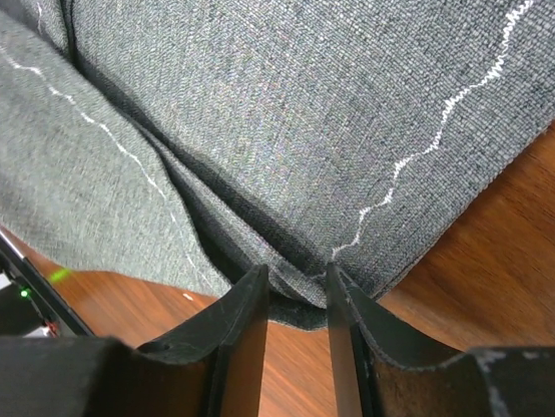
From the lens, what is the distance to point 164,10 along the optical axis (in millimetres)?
153

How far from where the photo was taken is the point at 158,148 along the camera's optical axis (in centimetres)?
18.7

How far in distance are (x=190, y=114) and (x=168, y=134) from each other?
0.020 metres

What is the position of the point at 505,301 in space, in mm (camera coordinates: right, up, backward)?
(71, -29, -117)

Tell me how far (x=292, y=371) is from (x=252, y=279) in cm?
11.5

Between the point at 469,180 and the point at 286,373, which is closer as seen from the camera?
the point at 469,180

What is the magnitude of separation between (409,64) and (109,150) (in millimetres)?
166

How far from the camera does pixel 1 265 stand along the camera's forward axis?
511 mm

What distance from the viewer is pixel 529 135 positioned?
0.092 metres

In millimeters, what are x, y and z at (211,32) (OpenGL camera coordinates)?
(-23, 62, -143)

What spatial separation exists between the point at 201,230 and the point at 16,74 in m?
0.143

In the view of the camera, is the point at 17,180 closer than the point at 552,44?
No

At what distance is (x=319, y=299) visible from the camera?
0.156m

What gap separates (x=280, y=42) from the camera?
127mm

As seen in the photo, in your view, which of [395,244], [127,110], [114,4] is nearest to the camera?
[395,244]

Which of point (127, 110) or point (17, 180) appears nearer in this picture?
point (127, 110)

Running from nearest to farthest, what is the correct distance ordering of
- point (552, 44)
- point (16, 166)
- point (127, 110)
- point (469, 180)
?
1. point (552, 44)
2. point (469, 180)
3. point (127, 110)
4. point (16, 166)

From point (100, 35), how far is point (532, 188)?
0.602ft

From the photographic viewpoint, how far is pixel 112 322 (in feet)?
1.240

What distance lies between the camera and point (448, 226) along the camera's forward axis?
0.376 feet

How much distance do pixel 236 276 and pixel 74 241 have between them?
13.9cm

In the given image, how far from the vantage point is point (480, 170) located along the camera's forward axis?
0.102 meters

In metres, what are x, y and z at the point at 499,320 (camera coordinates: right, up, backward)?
(0.071, -0.036, -0.121)
